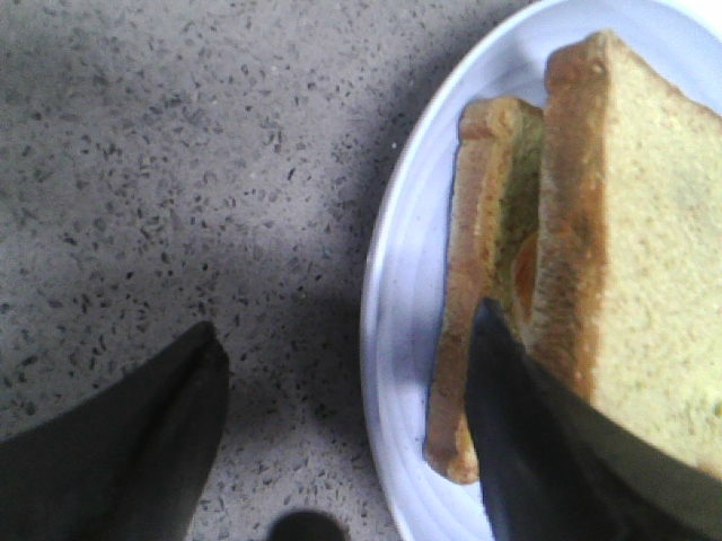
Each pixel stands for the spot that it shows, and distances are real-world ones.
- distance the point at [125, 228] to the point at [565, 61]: 5 inches.
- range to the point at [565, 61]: 6 inches.
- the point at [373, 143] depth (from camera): 7 inches.
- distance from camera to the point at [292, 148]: 7 inches.
